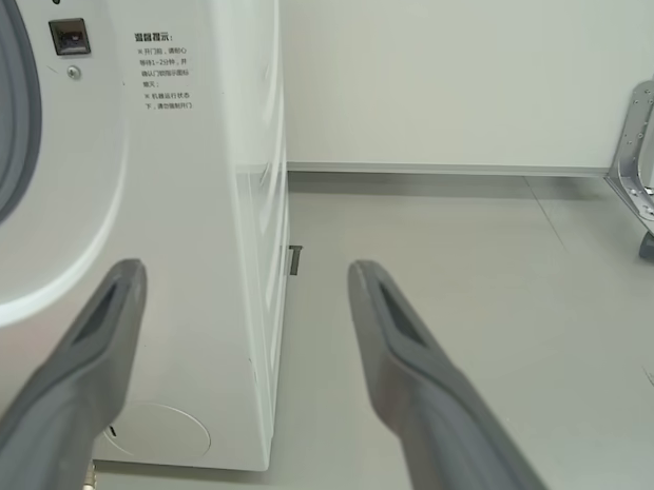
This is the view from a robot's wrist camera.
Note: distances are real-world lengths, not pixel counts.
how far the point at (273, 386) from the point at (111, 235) Roughly 296mm
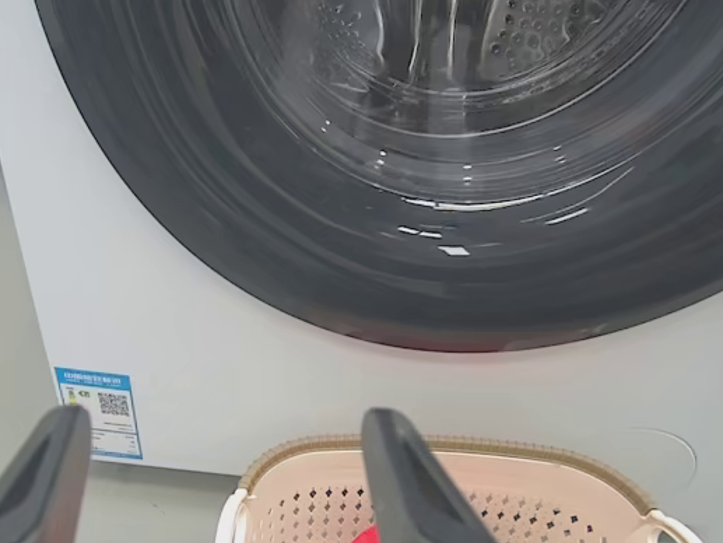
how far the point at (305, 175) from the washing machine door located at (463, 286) Roughly 114mm
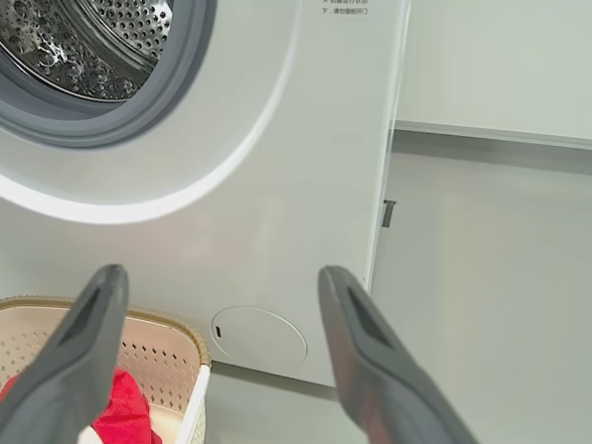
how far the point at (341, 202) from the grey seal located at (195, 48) Roughly 159mm
